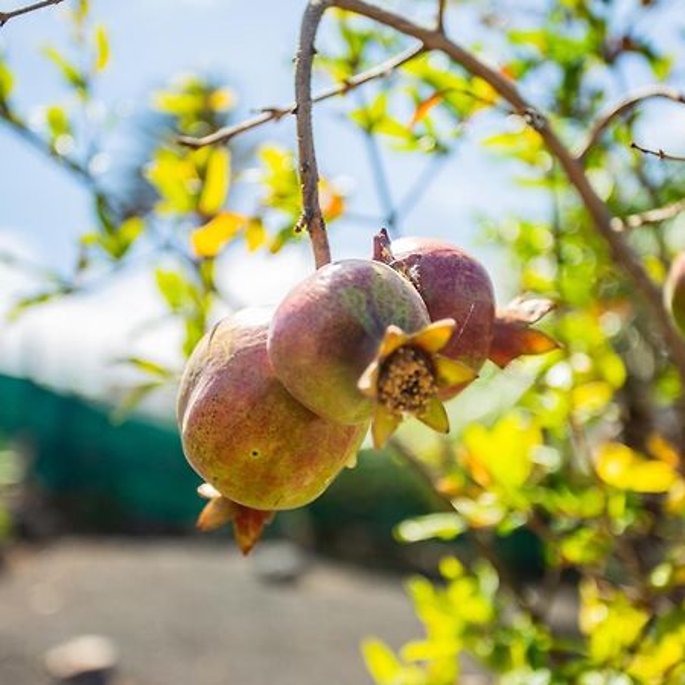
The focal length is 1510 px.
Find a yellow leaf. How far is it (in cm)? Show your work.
Position in the image: (632, 469)
Edge pixels: (597, 458), (673, 483)
Span in the image = √((673 − 597)² + (483 − 458)²) = 80 px
Physical span ≈ 4.6 cm
Distance from the camera = focal length × physical span / span in the image = 1510 × 4.6 / 80 = 86.8 cm
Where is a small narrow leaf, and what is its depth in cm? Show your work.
Position in the image: (216, 233)
Edge pixels: (194, 250), (241, 215)
Span in the image = √((241 − 194)² + (250 − 215)²) = 59 px
Physical span ≈ 3.0 cm
Distance from the camera = focal length × physical span / span in the image = 1510 × 3.0 / 59 = 76.8 cm
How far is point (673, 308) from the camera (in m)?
0.753
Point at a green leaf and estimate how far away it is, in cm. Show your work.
Position in the image: (149, 367)
Edge pixels: (122, 360), (174, 376)
Span in the image = √((174 − 122)² + (376 − 360)²) = 54 px
Physical span ≈ 3.3 cm
Distance from the camera = focal length × physical span / span in the image = 1510 × 3.3 / 54 = 92.3 cm
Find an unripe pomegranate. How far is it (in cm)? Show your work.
Position in the image: (254, 425)
Edge pixels: (201, 340), (303, 504)
Span in the image = √((303 − 201)² + (504 − 340)²) = 193 px
Physical span ≈ 7.0 cm
Distance from the camera = focal length × physical span / span in the image = 1510 × 7.0 / 193 = 54.8 cm
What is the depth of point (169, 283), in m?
0.925
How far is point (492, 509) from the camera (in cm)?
89.9
